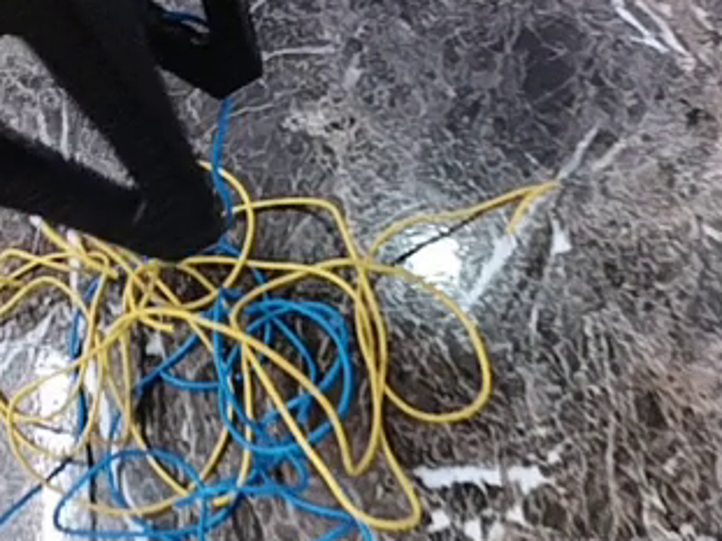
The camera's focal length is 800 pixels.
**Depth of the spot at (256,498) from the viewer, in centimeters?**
23.8

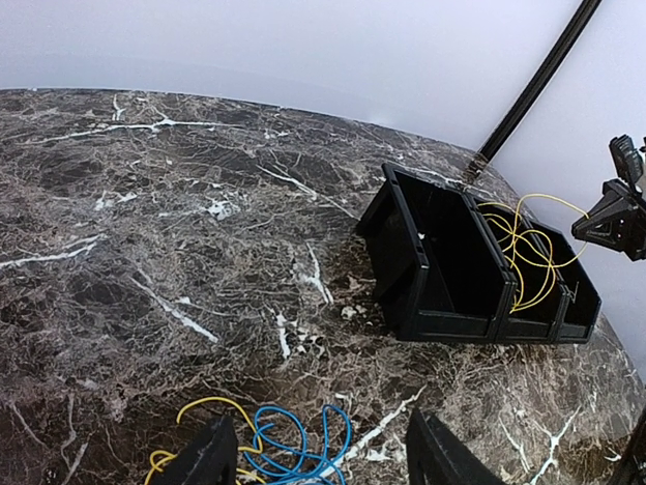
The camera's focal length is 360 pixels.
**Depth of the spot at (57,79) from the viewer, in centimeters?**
37.9

